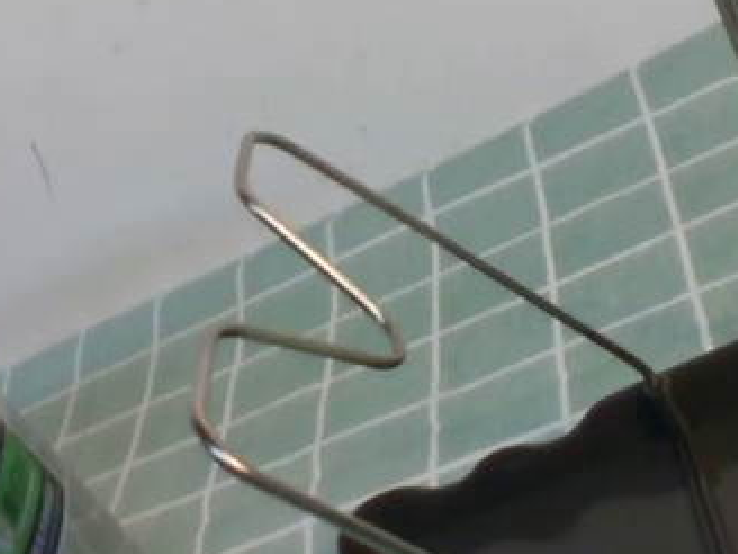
For my depth test, please say which of the spot at (597, 246) and the spot at (417, 212) is the farther object. Answer: the spot at (417, 212)
For my depth test, please say which of the spot at (444, 379) and the spot at (124, 109) is the farther object. Answer: the spot at (124, 109)
How far into the scene is the spot at (520, 109), counting from the camera? A rough figure will do. Answer: 61 cm
How far off is the spot at (331, 152) from whoever took this picture? A rough figure will do. Answer: 63 cm
So how far away from us is the spot at (291, 395) in this picture? A rough figure will do. Answer: 55 cm
